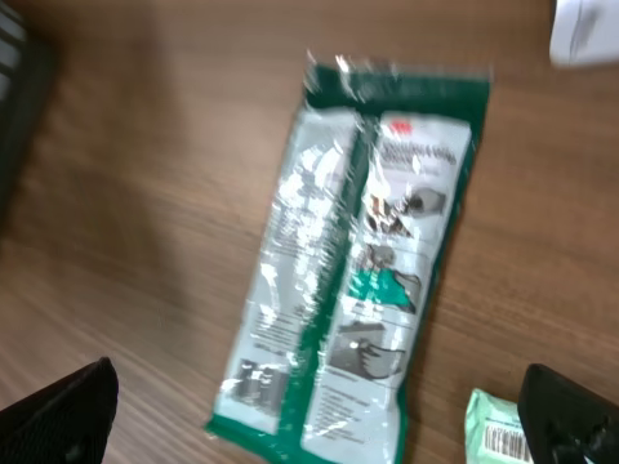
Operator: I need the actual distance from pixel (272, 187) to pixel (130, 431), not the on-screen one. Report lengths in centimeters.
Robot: 23.6 cm.
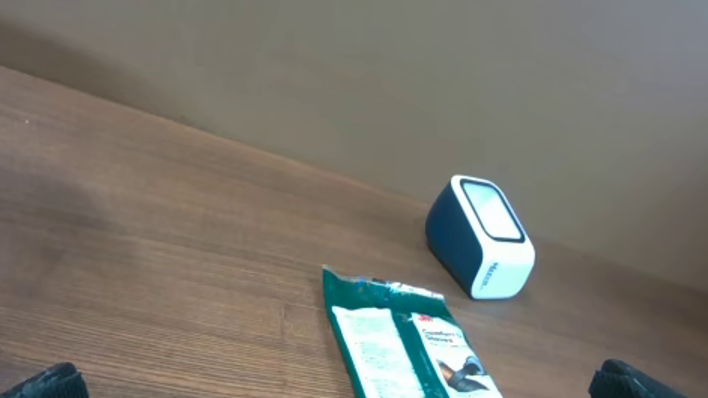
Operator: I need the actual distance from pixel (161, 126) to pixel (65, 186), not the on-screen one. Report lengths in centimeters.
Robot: 17.9 cm.
